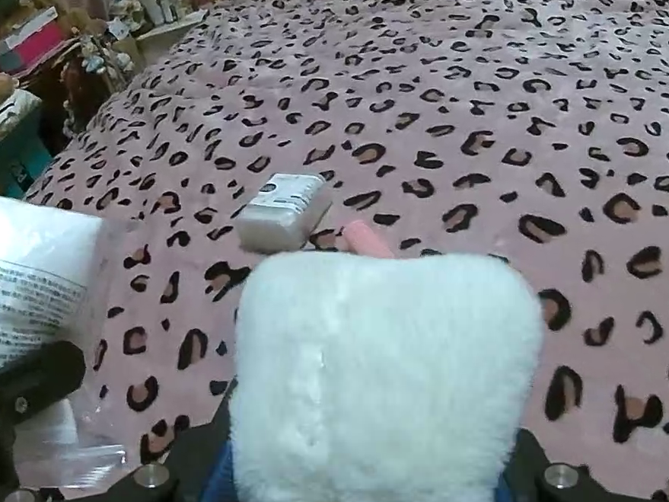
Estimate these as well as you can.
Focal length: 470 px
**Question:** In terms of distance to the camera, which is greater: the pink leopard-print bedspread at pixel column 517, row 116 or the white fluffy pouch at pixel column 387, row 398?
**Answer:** pink leopard-print bedspread

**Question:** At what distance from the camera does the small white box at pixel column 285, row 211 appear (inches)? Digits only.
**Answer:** 15.9

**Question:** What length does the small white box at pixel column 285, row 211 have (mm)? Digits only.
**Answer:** 98

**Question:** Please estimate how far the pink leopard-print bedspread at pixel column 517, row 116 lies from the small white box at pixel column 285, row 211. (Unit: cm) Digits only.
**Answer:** 29.2

